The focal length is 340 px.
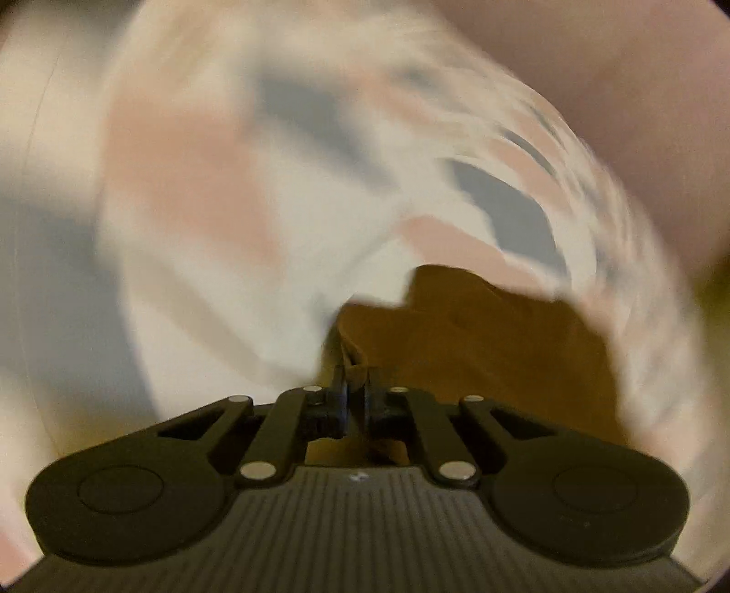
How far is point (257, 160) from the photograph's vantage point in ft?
0.715

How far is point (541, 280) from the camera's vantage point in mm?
326

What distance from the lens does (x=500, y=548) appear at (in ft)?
0.129

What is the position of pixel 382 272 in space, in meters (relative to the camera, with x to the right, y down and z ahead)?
(0.016, -0.015, 0.237)

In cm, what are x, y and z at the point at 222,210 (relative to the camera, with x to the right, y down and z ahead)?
(-8.2, -5.0, 18.9)

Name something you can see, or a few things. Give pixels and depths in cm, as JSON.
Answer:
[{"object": "blurred checked quilt", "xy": [219, 192], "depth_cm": 19.3}, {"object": "brown garment", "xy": [493, 347], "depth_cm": 22.2}]

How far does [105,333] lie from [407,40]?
64.1cm

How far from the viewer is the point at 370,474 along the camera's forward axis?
2.44 inches

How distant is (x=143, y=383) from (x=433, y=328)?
6.59 inches

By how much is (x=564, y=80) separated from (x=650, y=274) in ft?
3.113

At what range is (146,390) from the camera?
0.413 ft

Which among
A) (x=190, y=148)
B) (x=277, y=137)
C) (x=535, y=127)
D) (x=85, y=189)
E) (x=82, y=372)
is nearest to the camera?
(x=82, y=372)

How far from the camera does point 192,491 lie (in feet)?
0.169

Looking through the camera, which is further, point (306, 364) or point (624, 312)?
point (624, 312)

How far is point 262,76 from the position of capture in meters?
0.252

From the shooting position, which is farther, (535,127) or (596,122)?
(596,122)

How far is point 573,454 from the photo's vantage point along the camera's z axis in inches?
2.26
